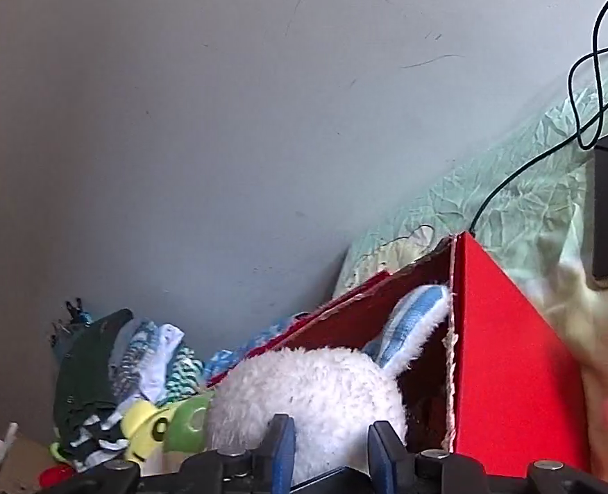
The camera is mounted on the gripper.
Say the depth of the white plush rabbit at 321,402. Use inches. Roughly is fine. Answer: 5 inches
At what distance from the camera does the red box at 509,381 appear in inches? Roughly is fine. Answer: 8 inches
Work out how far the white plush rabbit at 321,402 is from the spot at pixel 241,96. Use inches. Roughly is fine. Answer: 22 inches
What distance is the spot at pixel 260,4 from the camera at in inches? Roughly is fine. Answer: 21 inches
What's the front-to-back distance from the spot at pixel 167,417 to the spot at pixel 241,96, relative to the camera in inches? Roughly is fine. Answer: 11 inches
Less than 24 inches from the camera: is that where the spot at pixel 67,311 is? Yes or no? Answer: No
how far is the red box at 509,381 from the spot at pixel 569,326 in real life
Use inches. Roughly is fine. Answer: 5 inches
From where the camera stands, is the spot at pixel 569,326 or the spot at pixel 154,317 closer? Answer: The spot at pixel 569,326
